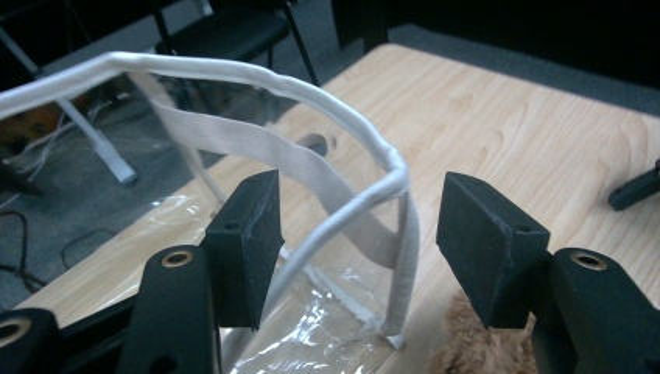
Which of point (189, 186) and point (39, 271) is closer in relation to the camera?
point (189, 186)

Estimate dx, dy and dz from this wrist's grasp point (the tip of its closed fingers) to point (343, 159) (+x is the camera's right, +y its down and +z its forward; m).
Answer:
(0.006, -0.040, 0.284)

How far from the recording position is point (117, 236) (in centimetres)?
37.7

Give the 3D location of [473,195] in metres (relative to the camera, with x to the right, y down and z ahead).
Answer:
(0.037, 0.002, 0.086)

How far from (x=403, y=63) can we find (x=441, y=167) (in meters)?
0.220

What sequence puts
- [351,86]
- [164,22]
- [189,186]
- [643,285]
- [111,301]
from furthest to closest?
[164,22], [351,86], [189,186], [111,301], [643,285]

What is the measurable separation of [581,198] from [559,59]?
1174 mm

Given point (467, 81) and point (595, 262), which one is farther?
point (467, 81)

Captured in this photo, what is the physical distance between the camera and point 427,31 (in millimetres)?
1571

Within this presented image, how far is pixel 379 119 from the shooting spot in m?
0.433

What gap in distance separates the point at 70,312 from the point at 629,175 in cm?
55.2

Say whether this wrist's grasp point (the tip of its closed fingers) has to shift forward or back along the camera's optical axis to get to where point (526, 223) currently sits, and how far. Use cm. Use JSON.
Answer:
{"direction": "back", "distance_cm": 4.1}

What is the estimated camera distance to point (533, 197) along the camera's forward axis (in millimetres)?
323

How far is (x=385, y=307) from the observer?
0.909 ft

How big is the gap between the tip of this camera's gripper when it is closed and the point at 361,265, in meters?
0.203

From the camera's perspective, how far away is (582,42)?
112.4 centimetres

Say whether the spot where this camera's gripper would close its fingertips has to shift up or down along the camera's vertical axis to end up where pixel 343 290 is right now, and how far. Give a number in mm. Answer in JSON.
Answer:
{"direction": "down", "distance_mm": 82}

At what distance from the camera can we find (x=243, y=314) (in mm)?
77

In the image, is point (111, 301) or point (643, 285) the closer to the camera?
point (643, 285)

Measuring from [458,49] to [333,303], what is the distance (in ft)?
4.770

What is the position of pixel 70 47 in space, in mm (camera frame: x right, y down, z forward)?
(-1112, -601, 1439)

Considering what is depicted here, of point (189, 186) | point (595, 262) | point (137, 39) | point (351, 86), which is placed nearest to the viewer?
point (595, 262)

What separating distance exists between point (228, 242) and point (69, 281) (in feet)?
1.257

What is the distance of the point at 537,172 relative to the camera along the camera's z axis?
0.340m

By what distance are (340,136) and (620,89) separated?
1.197m

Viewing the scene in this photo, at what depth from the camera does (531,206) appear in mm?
316

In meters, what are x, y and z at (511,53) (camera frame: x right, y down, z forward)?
(0.733, -0.541, 1.358)
